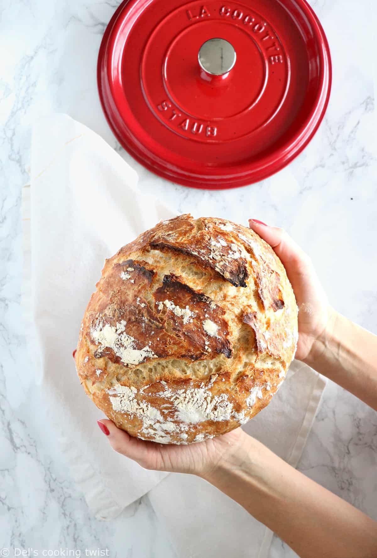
Tell me if the round loaf of bread would slide into a 99 millimeters opening without touching the sides.
no

Find the distance between the round loaf of bread and the camera. No need to be exact. Answer in a sentence.
Its depth is about 627 millimeters.

